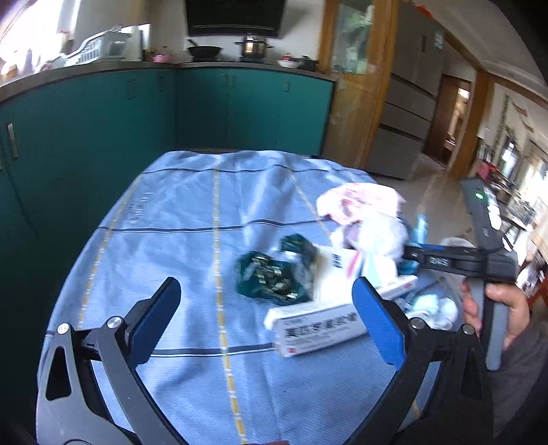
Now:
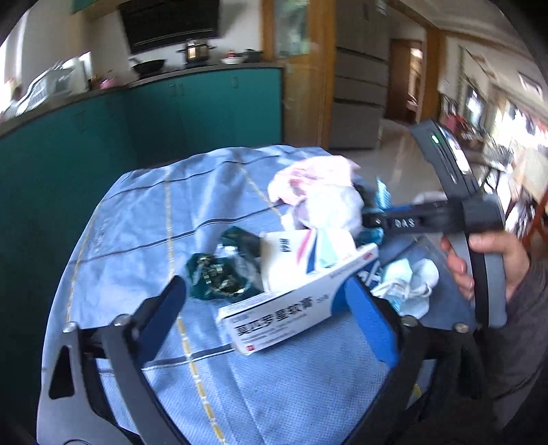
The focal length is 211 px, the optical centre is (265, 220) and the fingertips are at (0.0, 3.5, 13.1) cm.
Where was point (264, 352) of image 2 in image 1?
[301, 356]
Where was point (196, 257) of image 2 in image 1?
[252, 254]
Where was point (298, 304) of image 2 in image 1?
[345, 317]
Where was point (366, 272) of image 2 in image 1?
[402, 300]
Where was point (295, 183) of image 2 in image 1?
[346, 203]
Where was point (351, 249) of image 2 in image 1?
[393, 277]
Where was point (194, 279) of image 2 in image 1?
[245, 275]
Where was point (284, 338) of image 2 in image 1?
[323, 346]
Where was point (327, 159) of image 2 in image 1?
[377, 187]
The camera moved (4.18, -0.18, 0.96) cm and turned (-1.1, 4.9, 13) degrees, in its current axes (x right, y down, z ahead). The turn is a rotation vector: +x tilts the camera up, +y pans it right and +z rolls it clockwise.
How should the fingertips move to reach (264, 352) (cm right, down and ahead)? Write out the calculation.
In image 1: (301, 356)
Lens distortion: too large to triangulate
Depth ≈ 14.8 cm
Right of the camera ≈ -0.1 cm
Down from the camera ≈ 10.8 cm
From the fingertips = (right, down, depth) - fingertips = (-0.1, 10.8, 14.8) - (0.0, 3.5, 13.1) = (-0.1, 7.3, 1.7) cm
Between the fingers? no
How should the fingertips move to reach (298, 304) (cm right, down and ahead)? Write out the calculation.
In image 1: (345, 317)
Lens distortion: too large to triangulate
Depth ≈ 14.1 cm
Right of the camera ≈ 2.3 cm
Down from the camera ≈ 6.0 cm
From the fingertips = (right, down, depth) - fingertips = (2.3, 6.0, 14.1) - (0.0, 3.5, 13.1) = (2.3, 2.5, 1.0) cm
Between the fingers? no
